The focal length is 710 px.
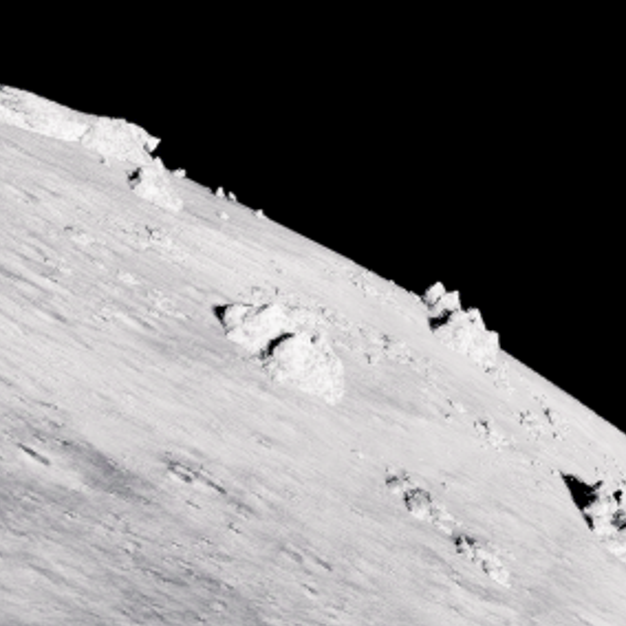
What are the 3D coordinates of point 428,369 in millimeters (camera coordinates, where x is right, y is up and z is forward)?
(8541, -4277, 50344)

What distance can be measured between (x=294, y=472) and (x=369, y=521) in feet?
11.2

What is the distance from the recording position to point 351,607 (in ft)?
65.9

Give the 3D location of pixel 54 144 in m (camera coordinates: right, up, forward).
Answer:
(-17.88, 11.50, 53.22)

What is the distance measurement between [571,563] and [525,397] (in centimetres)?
2561

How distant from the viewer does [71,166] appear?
49.5 metres

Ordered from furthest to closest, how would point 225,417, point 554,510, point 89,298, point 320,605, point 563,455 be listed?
1. point 563,455
2. point 554,510
3. point 89,298
4. point 225,417
5. point 320,605

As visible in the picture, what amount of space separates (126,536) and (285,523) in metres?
6.46

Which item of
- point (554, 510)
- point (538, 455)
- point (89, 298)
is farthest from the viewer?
point (538, 455)

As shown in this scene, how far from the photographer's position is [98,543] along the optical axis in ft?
53.7

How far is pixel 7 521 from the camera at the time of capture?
50.4 feet

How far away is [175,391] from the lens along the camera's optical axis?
26873 mm

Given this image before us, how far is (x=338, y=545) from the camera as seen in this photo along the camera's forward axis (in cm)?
2307

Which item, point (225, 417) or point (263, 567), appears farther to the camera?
point (225, 417)

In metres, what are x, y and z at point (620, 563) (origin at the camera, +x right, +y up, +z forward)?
(18.76, -15.33, 40.02)

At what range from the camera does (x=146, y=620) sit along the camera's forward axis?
14.8 metres

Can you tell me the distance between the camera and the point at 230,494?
22075 millimetres

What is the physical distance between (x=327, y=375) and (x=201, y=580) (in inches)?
722

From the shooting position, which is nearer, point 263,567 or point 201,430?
point 263,567

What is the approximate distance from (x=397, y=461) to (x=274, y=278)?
19.4 meters

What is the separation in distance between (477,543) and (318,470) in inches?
312

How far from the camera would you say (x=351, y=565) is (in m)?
22.4

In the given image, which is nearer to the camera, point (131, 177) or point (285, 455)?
point (285, 455)
